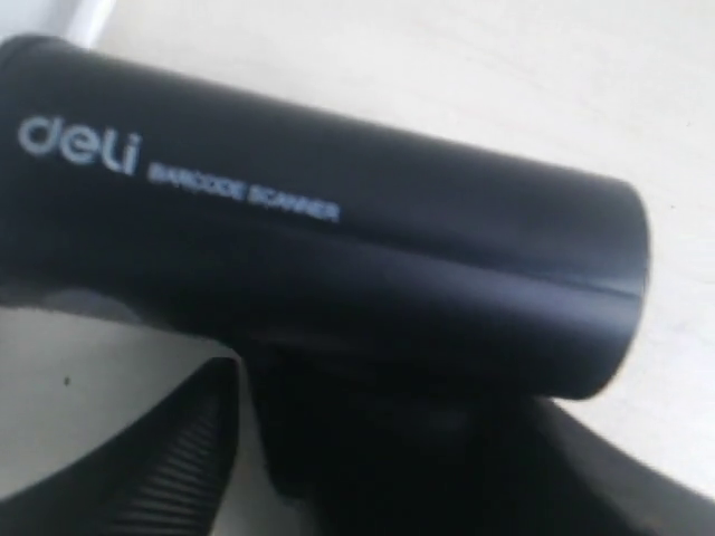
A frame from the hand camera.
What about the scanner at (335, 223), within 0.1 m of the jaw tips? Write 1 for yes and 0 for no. 1
